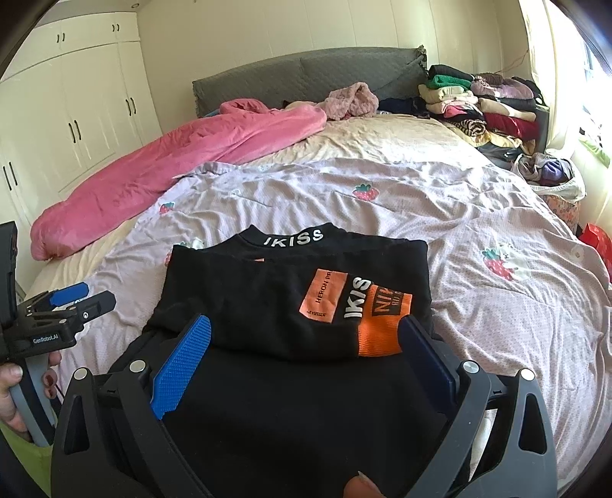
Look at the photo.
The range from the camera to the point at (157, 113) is 2049 mm.
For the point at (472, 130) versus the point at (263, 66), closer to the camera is the point at (472, 130).
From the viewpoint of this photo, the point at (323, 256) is 325 mm away.
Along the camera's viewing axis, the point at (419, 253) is 286 mm out.
